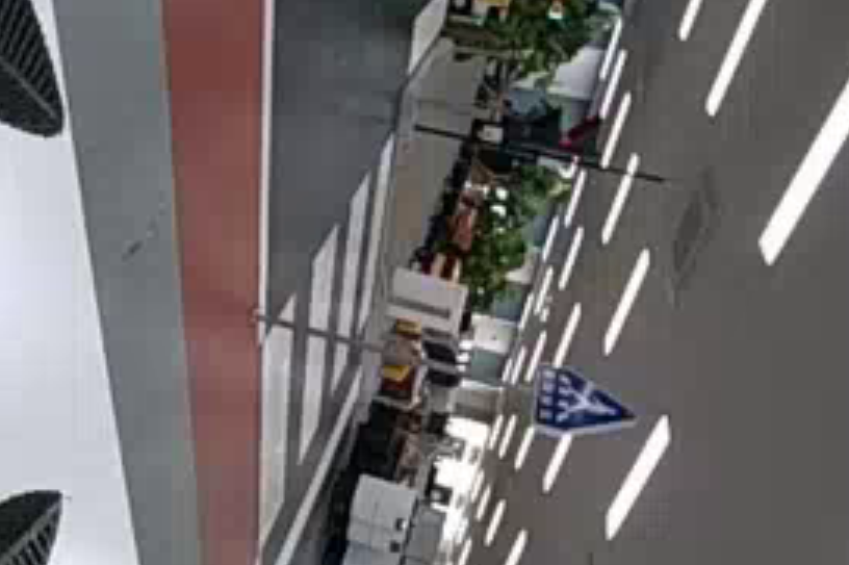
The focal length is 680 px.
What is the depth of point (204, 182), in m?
2.953
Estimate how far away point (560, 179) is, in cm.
1300.9
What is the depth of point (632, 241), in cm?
776.6
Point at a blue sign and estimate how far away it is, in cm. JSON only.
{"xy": [575, 410], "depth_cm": 325.2}
